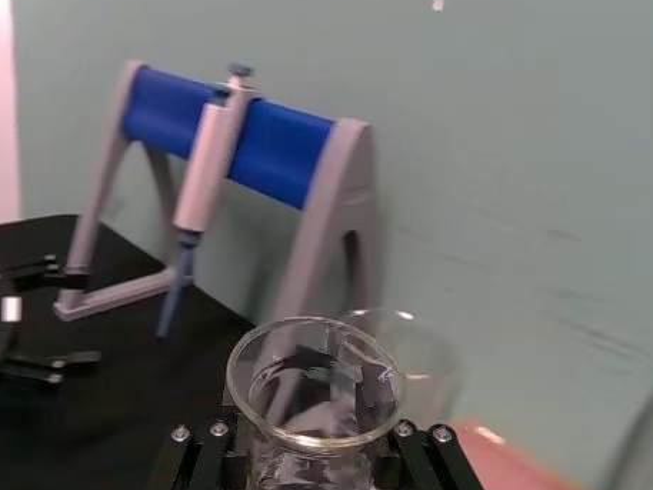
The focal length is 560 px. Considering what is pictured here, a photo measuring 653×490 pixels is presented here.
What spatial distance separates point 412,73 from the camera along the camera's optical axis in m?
0.448

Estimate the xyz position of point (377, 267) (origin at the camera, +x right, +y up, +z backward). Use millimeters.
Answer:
(45, -20, -513)

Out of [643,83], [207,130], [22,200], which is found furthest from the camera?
[22,200]

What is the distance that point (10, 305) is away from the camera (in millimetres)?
366

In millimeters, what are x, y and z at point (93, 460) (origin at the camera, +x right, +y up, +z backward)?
(-177, -164, -424)

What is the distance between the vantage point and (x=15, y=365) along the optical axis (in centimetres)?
34.9

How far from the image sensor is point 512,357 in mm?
447

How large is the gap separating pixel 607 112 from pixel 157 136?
0.368 meters

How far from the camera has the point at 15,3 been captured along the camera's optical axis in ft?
2.962

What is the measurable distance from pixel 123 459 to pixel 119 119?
314mm

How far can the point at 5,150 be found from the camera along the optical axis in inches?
39.50

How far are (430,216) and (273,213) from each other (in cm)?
18.6

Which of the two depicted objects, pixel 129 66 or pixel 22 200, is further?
pixel 22 200

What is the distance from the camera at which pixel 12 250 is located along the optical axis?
69.5 centimetres

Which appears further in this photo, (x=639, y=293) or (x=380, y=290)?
(x=380, y=290)

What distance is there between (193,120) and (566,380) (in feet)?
1.177

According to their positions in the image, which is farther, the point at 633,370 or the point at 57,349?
the point at 57,349

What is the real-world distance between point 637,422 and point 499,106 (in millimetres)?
233

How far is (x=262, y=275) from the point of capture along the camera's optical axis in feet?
2.037

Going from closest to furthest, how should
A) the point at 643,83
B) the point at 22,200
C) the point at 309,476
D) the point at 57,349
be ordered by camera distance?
the point at 309,476 < the point at 643,83 < the point at 57,349 < the point at 22,200

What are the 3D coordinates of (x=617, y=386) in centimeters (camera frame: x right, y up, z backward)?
(19.6, -9.5, -40.1)

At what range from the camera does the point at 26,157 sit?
3.273 feet

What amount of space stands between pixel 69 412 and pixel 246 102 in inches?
11.72
